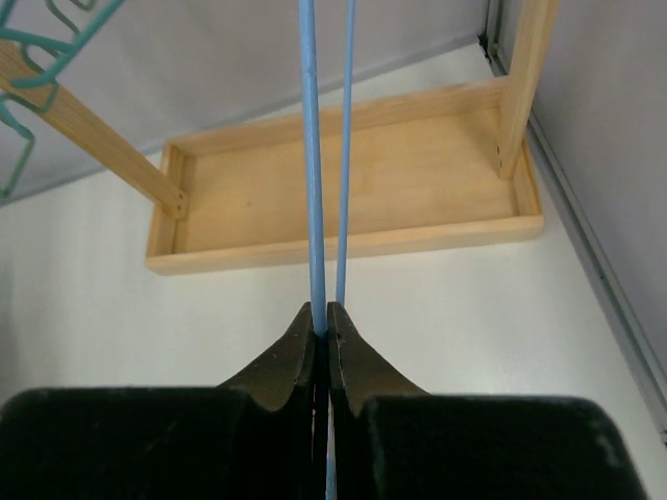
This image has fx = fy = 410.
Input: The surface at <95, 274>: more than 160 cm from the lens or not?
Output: No
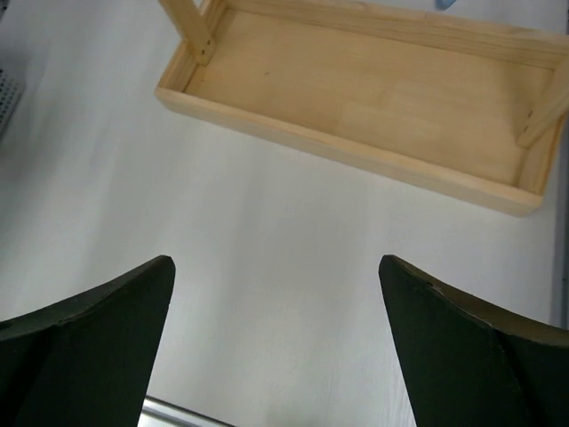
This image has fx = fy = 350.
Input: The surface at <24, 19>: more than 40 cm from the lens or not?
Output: Yes
